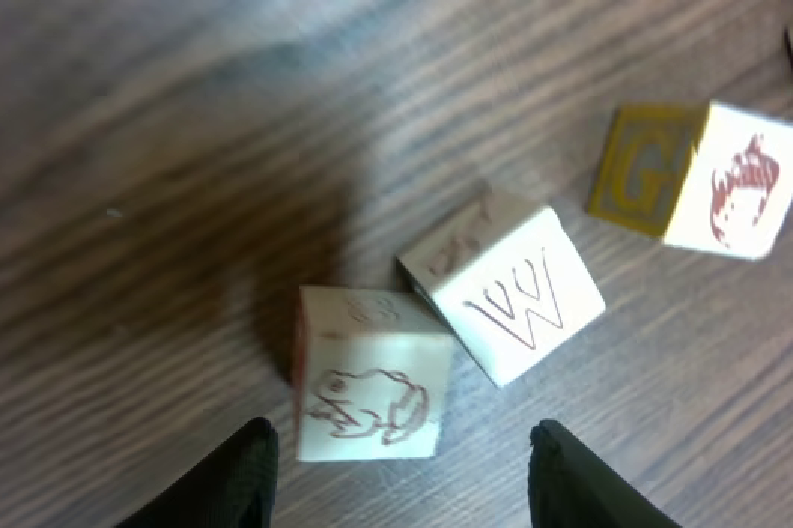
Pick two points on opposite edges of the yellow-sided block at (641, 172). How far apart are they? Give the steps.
Actual size ~ 2.8 cm
Edge pixels: (622, 225), (666, 105)
Size in the image = sqrt((666 - 622)**2 + (225 - 105)**2) = 128 px
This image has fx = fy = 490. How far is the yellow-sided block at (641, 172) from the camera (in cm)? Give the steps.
Depth = focal length * actual size / size in the image = 490 * 2.8 / 128 = 10.7 cm
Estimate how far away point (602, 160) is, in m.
0.128
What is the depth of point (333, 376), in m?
0.096
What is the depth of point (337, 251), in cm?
12.0
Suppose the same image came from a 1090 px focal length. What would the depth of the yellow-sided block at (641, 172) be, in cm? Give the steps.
Depth = focal length * actual size / size in the image = 1090 * 2.8 / 128 = 23.8 cm
